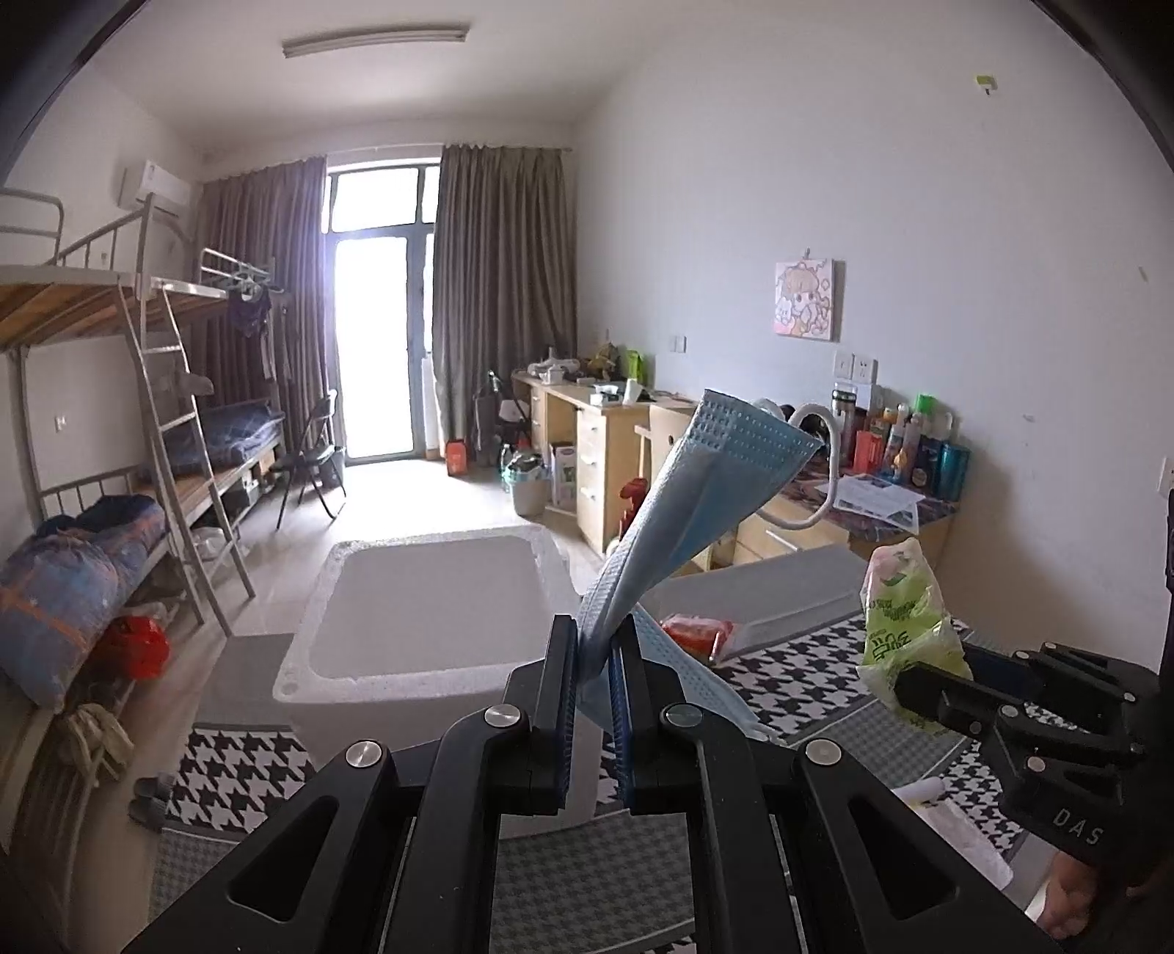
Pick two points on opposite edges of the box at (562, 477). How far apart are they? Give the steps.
Real span ~ 39.0 cm
Edge pixels: (562, 443), (562, 509)
Span in the image = 509 - 443 = 66 px
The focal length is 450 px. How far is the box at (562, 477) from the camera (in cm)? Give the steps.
Depth = focal length * real span / span in the image = 450 * 39.0 / 66 = 265.9 cm
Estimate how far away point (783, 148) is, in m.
1.231
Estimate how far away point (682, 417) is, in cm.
121.7
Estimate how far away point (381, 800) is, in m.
0.055
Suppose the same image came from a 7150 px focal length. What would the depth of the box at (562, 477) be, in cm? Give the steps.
Depth = focal length * real span / span in the image = 7150 * 39.0 / 66 = 4225.0 cm
